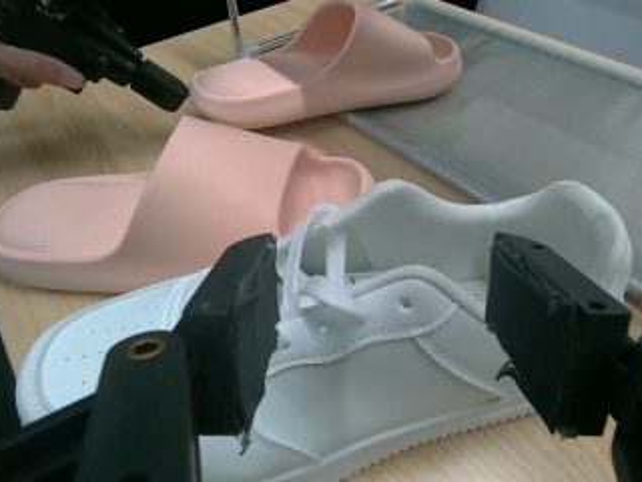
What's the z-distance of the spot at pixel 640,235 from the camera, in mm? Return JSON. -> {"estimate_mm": 283}
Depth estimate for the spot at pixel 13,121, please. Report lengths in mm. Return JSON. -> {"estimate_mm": 439}
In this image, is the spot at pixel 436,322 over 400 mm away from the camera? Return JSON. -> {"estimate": false}
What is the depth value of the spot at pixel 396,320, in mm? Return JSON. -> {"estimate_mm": 152}
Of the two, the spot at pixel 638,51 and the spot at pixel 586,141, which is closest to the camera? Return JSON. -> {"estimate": "spot at pixel 586,141"}
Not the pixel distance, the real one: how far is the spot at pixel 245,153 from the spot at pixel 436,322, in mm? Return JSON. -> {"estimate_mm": 166}
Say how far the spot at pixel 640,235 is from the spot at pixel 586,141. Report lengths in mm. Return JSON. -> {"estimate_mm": 108}
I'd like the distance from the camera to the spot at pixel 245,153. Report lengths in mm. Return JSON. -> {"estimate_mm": 268}
